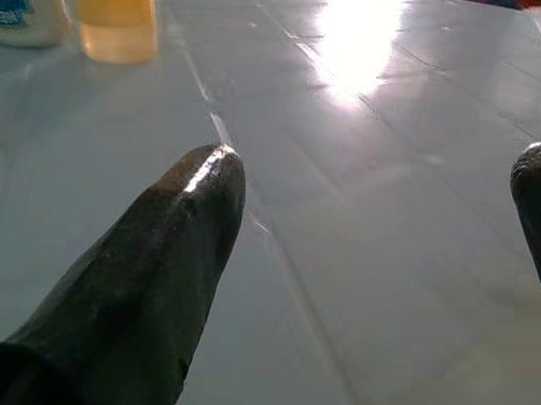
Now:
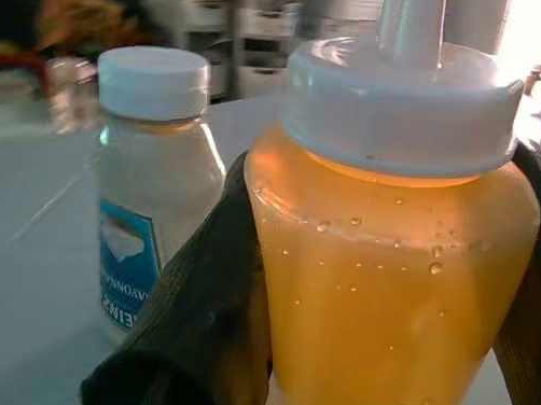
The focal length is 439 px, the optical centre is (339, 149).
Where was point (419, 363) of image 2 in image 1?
out of view
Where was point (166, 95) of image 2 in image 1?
out of view
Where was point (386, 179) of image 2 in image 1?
out of view
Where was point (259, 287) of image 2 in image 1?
out of view
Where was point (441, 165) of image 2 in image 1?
out of view
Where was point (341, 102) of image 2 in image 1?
out of view
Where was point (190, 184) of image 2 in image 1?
out of view
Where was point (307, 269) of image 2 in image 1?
out of view
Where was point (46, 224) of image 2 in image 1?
out of view
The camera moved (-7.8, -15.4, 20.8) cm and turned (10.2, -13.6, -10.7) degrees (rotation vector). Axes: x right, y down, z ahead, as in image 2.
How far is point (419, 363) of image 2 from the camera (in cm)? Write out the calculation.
Same point in image 1: out of view, so can't triangulate
Estimated depth ≈ 6.4 cm
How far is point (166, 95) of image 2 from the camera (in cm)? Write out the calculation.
Same point in image 1: out of view, so can't triangulate
Estimated depth ≈ 14.6 cm
